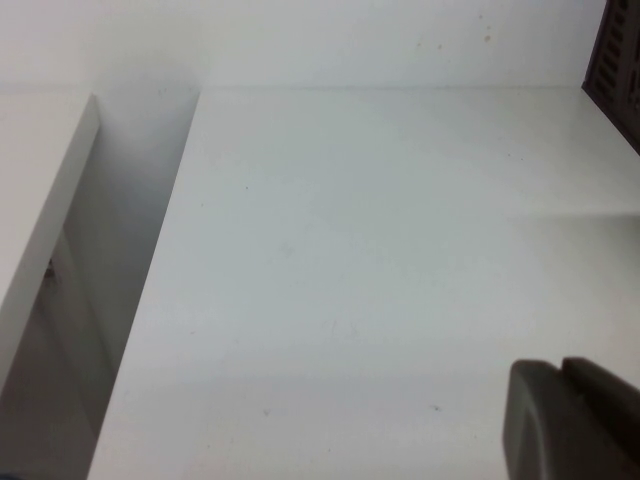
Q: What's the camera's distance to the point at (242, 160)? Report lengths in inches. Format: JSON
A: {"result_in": 19.5}
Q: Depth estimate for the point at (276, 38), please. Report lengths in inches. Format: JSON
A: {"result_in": 22.0}
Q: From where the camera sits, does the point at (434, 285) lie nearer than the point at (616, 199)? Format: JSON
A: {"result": true}
